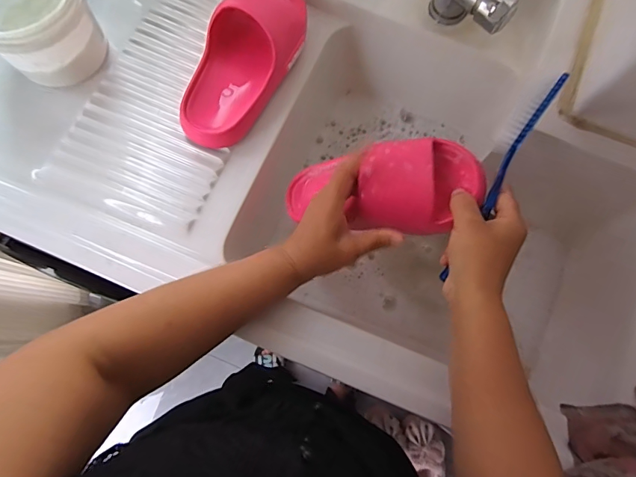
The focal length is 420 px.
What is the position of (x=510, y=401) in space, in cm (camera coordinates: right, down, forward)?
(14.7, 12.4, 31.2)

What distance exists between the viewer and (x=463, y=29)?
1.795ft

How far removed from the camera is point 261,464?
9.55 inches

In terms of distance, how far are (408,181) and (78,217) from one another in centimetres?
65.6

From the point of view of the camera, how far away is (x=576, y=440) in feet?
1.339

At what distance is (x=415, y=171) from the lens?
40.8cm

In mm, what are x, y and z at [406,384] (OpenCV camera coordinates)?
(91, 149, 425)

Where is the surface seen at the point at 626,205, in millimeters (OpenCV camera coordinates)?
(395, -42, 516)

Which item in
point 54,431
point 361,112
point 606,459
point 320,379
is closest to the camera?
point 54,431

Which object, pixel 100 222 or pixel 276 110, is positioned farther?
pixel 100 222

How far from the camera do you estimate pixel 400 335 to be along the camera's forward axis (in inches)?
22.52

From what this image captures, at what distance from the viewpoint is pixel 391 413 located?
1208 mm

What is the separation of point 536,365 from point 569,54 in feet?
1.303

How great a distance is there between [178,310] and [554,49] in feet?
1.640

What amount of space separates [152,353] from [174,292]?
0.177 ft

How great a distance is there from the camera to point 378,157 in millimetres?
416

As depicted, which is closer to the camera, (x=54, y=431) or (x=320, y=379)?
(x=54, y=431)

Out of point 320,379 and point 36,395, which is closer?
point 36,395

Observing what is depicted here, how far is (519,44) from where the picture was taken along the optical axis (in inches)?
20.81

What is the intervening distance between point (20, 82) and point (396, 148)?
0.453m

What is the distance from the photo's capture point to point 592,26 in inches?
19.34

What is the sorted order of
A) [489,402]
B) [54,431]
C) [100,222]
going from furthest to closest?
[100,222] → [489,402] → [54,431]

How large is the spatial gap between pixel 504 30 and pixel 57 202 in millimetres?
771
